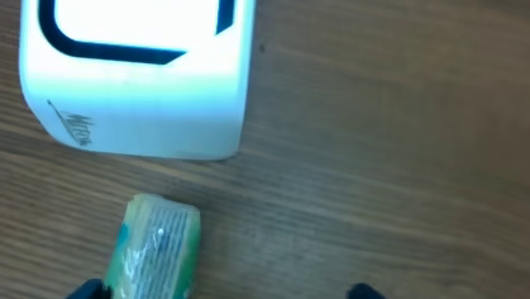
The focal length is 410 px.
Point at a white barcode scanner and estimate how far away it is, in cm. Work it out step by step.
Position in the image: (137, 6)
Edges: (20, 33), (250, 44)
Span in the image = √((250 − 20)² + (44 − 33)²) = 230 px
Physical span ≈ 8.6 cm
Distance = focal length × physical span / span in the image = 410 × 8.6 / 230 = 15.3 cm
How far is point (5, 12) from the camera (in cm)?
22.5
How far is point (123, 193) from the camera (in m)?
0.20
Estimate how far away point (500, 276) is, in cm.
20.4
